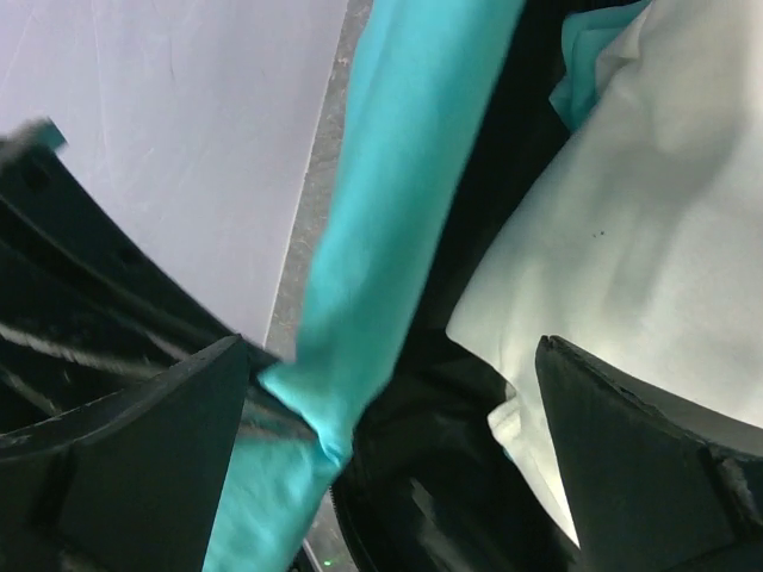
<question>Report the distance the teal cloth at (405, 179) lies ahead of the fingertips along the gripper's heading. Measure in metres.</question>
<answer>Approximately 0.032 metres.</answer>
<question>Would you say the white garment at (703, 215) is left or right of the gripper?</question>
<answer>That's right.</answer>
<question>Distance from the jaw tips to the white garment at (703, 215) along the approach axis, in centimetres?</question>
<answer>Looks like 3.6 centimetres.</answer>
